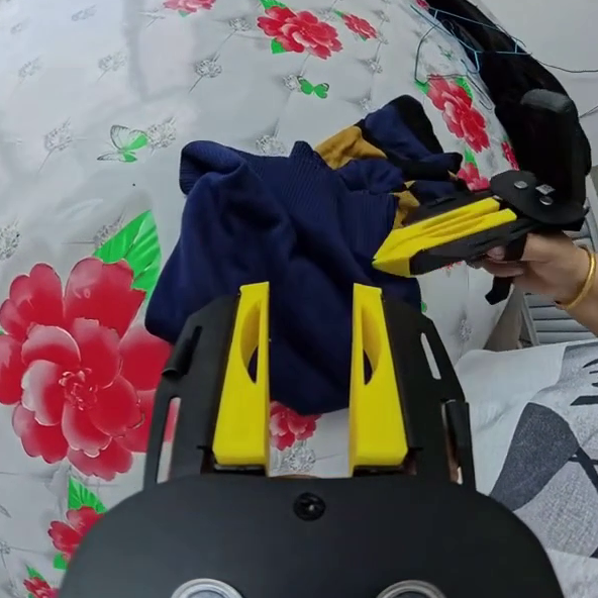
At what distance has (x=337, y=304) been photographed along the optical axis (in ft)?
0.881

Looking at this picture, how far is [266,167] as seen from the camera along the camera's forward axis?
26.3 cm

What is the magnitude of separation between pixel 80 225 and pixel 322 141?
1.077ft

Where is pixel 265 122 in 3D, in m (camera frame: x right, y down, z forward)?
(-0.049, -0.235, 0.337)

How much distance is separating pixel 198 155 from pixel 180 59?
0.649 feet

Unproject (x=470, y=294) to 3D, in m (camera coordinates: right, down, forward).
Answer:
(0.306, -0.006, 0.451)

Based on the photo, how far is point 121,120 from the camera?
0.871ft

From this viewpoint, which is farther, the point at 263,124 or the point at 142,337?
the point at 263,124

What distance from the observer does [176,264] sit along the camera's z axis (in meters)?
0.251

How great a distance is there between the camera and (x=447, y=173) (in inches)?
16.31

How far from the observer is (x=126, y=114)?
26.8 cm

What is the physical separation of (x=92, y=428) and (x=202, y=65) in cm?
47.4

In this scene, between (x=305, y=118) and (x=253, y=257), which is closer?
(x=253, y=257)

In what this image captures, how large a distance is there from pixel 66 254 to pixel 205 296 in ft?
0.551

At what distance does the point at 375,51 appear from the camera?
44.9cm

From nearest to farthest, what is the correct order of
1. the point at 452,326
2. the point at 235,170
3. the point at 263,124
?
1. the point at 235,170
2. the point at 263,124
3. the point at 452,326

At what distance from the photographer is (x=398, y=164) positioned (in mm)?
381

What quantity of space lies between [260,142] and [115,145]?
0.590ft

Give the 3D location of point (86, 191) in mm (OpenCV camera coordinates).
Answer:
(-236, -114, 249)

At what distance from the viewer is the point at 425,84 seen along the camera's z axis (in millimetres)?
500

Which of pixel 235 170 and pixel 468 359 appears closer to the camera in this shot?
pixel 235 170

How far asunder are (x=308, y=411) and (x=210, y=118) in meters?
0.370

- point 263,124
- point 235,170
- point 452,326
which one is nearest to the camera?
point 235,170
